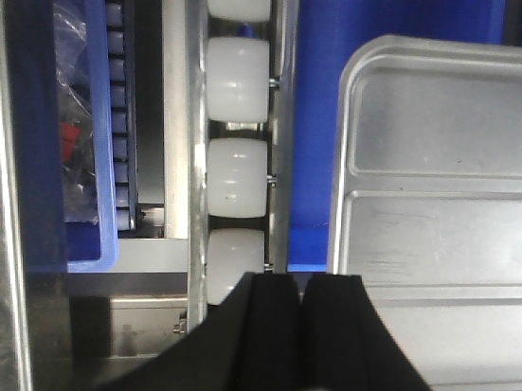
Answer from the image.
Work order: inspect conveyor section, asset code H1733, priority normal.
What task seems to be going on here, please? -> Possibly moving or picking from bins
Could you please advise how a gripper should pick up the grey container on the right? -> Grip it by its raised rim and lift it slowly, keeping it level.
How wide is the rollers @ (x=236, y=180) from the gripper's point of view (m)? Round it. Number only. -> 0.02
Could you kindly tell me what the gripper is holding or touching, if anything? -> The dark gripper at the bottom doesn't appear to be holding anything.
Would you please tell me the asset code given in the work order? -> H1733
